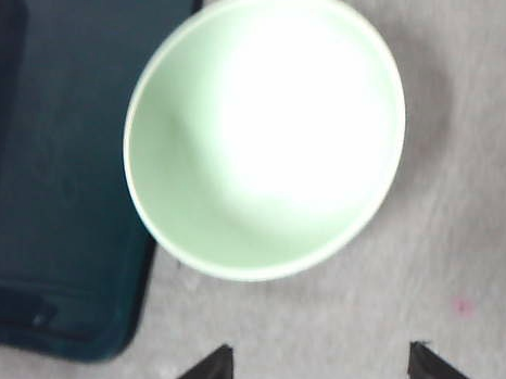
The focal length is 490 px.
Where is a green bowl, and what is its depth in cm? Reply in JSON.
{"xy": [263, 135], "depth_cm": 28.8}
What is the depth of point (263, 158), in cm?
28.5
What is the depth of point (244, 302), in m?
0.27
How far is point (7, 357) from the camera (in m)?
0.30
